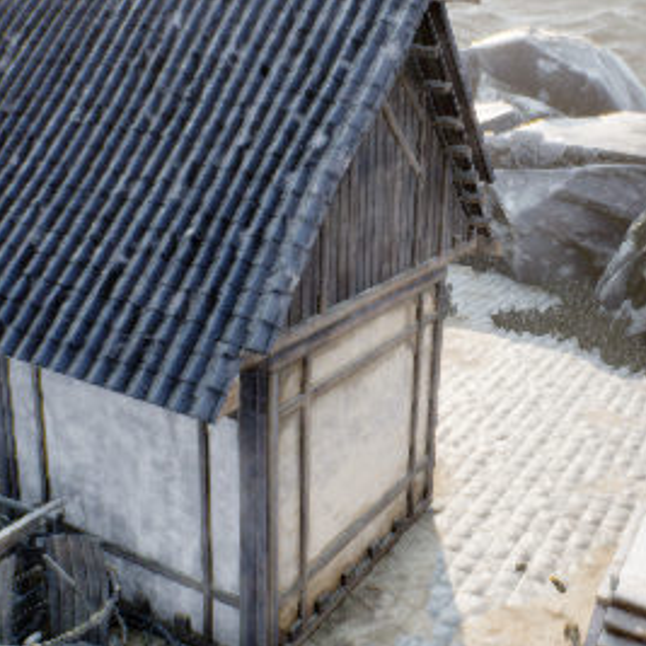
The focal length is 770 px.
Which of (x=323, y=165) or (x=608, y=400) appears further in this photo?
(x=608, y=400)

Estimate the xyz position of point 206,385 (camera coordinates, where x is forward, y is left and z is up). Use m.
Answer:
(5.47, 0.71, -0.38)

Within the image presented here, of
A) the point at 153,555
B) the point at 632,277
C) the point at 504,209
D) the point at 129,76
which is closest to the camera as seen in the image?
the point at 129,76

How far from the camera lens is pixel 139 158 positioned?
668 cm

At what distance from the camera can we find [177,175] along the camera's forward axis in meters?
6.47

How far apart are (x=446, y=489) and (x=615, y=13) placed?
52241 millimetres

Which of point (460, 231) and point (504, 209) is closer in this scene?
point (460, 231)

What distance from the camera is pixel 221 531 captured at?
7141 mm

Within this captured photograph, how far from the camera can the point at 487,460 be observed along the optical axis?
409 inches

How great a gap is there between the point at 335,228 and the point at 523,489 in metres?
4.89

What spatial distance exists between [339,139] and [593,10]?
58196 mm

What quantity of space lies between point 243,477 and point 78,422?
1.92m

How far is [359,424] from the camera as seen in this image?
7.72 meters

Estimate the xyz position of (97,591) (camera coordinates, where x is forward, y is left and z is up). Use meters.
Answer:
(7.72, 1.86, -2.31)

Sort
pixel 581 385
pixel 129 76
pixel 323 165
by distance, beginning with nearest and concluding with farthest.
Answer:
pixel 323 165, pixel 129 76, pixel 581 385

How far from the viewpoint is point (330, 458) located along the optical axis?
7405 mm

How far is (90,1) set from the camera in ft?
25.9

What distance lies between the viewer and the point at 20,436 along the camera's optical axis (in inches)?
331

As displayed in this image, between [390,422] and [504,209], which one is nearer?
[390,422]

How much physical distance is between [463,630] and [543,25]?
52972 millimetres

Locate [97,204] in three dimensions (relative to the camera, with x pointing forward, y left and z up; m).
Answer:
(6.69, 1.73, 0.99)

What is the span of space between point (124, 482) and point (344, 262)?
283 centimetres

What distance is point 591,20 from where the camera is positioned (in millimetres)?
50406
